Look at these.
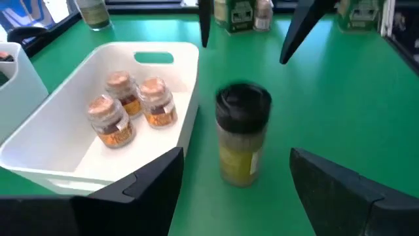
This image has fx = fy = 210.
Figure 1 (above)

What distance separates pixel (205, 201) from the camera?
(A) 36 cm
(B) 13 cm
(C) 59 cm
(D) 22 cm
D
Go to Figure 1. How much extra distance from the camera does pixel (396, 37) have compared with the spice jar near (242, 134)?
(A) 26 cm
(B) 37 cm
A
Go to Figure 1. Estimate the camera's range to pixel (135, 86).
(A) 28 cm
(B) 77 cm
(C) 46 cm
A
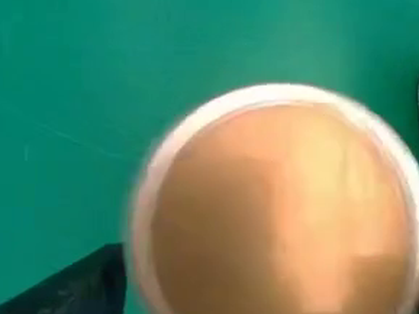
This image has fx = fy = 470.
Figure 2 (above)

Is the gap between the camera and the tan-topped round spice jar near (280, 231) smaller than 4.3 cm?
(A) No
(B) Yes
A
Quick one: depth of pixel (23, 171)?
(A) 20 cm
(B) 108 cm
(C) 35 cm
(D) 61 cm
A
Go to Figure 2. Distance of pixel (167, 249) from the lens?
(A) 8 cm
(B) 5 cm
A
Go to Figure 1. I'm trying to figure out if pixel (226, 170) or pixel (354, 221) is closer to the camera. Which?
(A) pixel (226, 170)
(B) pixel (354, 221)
B
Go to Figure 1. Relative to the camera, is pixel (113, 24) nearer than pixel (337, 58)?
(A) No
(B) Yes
A
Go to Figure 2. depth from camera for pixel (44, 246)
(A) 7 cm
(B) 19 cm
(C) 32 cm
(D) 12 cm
B
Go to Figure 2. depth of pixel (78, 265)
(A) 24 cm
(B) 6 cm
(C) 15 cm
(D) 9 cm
D
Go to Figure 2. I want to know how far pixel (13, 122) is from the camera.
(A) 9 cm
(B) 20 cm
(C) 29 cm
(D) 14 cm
B
